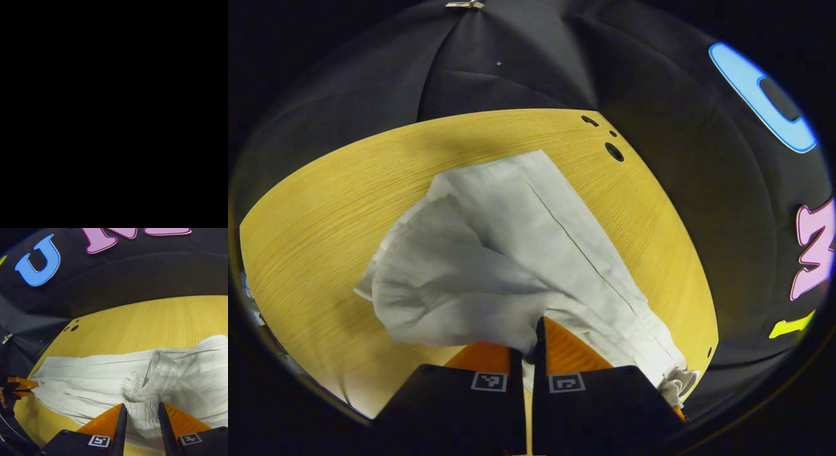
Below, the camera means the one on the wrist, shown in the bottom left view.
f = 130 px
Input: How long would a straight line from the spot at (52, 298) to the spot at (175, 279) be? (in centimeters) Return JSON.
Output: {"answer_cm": 62.5}
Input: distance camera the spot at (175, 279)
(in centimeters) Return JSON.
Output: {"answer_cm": 38.1}
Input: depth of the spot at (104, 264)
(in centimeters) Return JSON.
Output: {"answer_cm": 40.0}
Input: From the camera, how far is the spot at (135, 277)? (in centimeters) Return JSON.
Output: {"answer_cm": 42.5}
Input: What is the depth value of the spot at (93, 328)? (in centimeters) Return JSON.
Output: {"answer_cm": 50.1}
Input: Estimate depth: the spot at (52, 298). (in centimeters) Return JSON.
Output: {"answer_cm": 60.3}
